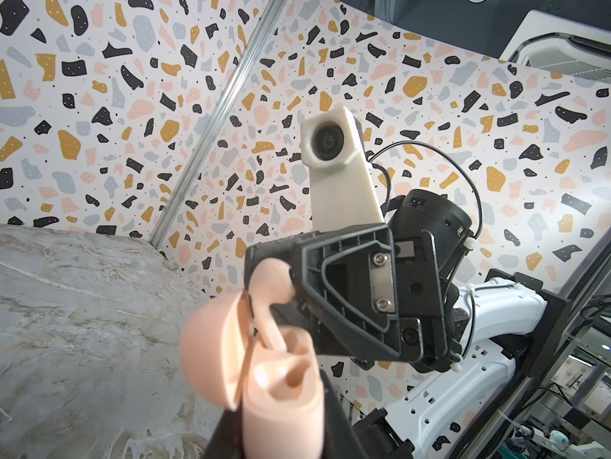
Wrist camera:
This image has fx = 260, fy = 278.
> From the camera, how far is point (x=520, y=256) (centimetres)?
65.4 centimetres
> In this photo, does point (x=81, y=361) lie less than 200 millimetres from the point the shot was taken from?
no
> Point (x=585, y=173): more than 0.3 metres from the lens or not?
yes
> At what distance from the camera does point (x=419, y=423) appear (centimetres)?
35.6 centimetres
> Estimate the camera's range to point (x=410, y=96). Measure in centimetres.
76.9 centimetres
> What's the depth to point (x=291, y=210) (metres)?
0.792 metres
